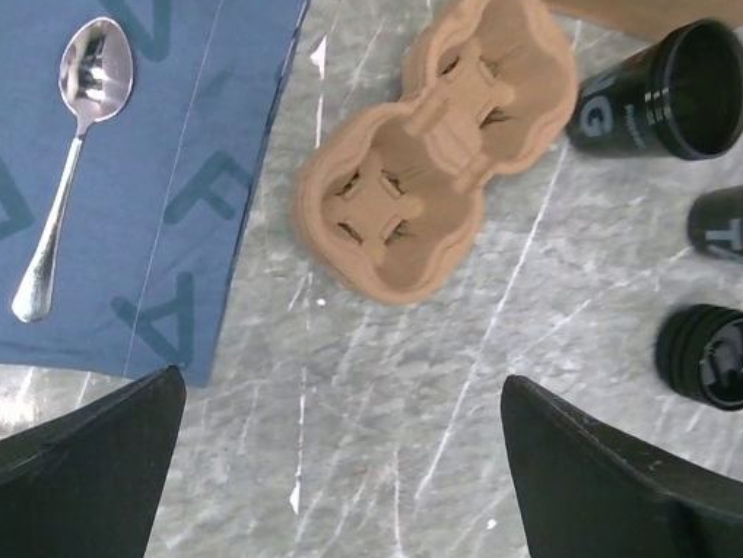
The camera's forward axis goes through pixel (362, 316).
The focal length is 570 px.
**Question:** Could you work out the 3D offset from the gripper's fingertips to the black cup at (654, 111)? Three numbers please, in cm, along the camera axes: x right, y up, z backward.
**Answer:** (19.8, 15.2, -22.3)

